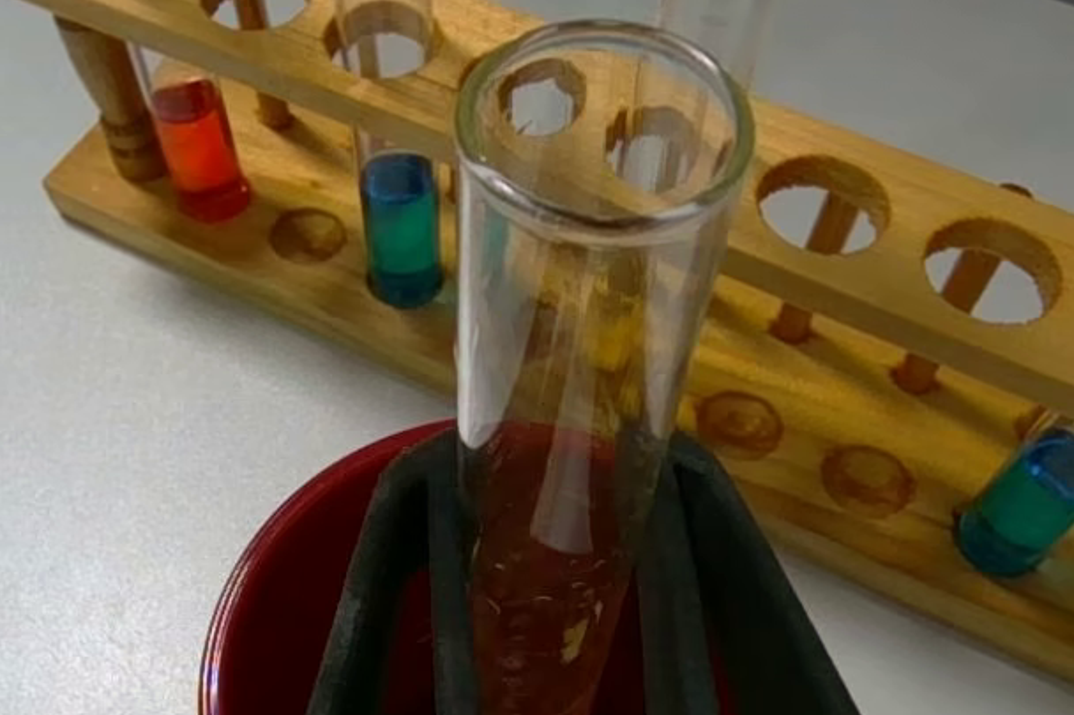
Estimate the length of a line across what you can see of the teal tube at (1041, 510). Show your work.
Physical size ~ 1.7 cm
Edges: (1000, 472), (1065, 532)
Size in the image = sqrt((1065 - 1000)**2 + (532 - 472)**2) = 88 px
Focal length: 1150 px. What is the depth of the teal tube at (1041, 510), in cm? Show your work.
Distance from the camera = focal length * physical size / size in the image = 1150 * 1.7 / 88 = 22.2 cm
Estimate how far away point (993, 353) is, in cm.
18.3
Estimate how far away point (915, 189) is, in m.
0.20
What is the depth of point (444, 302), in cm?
28.2
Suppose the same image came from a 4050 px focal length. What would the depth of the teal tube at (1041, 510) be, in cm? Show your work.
Distance from the camera = focal length * physical size / size in the image = 4050 * 1.7 / 88 = 78.2 cm
